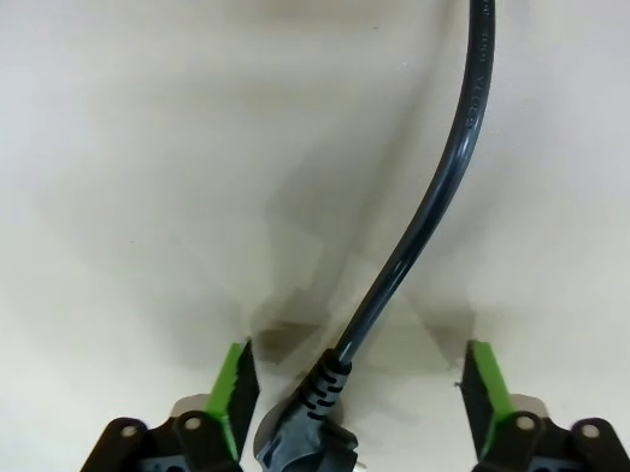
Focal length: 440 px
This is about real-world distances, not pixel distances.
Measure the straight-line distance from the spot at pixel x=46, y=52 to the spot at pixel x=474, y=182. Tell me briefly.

I'd say 14.6 cm.

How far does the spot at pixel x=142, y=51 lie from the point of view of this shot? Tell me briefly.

It's 11.7 cm away.

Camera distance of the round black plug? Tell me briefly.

The round black plug sits about 14.1 cm away.

